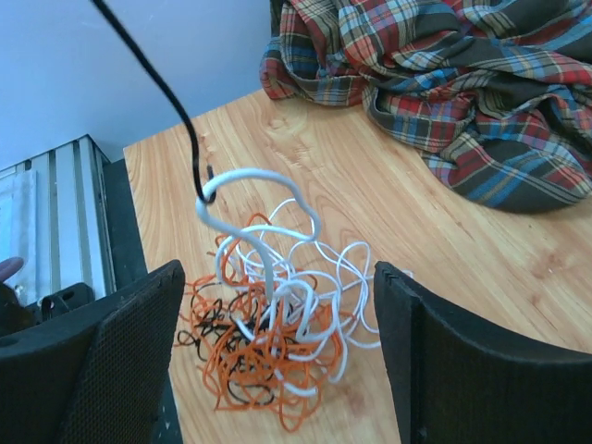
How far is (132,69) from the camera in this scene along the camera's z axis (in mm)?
433

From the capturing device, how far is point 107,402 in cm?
8.9

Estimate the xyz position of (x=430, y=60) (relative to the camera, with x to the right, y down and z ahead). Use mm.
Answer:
(114, -136, 334)

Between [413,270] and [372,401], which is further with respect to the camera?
[413,270]

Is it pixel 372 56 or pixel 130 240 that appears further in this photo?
pixel 130 240

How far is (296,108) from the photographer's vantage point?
43.0 cm

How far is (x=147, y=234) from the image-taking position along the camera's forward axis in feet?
1.22

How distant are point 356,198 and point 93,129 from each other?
1.078ft

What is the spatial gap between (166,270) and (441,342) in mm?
89

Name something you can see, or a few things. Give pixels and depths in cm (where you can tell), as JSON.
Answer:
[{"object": "black strand", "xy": [156, 83]}, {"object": "desk", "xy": [480, 268], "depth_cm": 29.3}, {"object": "cables", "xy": [277, 334]}, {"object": "plaid shirt", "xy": [480, 83], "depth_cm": 31.4}]

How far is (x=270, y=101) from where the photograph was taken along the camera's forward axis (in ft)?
1.46

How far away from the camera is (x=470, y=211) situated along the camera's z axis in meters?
0.32

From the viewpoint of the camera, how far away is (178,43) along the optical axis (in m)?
0.43

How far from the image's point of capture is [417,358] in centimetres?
9.7

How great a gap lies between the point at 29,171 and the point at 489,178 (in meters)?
0.48

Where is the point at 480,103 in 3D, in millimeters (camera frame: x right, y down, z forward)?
(153, -99, 328)

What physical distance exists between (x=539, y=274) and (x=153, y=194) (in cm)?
34.4

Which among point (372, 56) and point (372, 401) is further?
point (372, 56)
